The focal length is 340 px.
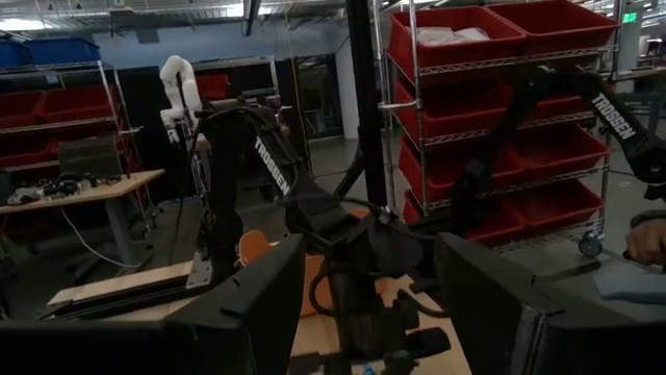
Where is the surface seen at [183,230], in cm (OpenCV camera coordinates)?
(-149.4, 39.8, 331.3)

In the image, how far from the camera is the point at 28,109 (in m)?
2.864

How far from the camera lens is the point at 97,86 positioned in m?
3.064

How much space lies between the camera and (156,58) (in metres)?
4.391

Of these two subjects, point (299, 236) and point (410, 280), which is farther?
point (410, 280)

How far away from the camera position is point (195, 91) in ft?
7.775

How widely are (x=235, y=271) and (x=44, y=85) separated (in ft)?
11.736

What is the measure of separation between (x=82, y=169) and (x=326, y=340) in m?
2.995

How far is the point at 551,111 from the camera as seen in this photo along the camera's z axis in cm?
176.0

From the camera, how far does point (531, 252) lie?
2.318 meters

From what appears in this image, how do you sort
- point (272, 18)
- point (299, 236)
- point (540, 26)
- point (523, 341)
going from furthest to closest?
1. point (272, 18)
2. point (540, 26)
3. point (299, 236)
4. point (523, 341)

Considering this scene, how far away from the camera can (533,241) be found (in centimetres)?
200.5

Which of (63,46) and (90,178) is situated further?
(63,46)

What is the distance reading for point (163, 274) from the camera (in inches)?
31.13

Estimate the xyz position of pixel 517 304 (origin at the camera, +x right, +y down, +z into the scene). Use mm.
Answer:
(35, 22, 64)

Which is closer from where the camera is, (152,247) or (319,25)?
(152,247)

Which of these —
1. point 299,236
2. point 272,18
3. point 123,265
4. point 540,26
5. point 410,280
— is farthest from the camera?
point 272,18

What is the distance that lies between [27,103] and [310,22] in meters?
3.450

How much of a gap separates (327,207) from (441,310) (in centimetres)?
28.8

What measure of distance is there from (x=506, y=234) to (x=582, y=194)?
24.94 inches

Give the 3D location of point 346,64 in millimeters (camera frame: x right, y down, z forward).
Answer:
(158, -1824, 4863)

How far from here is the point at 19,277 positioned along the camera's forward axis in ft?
9.053

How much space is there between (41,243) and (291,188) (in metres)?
3.750
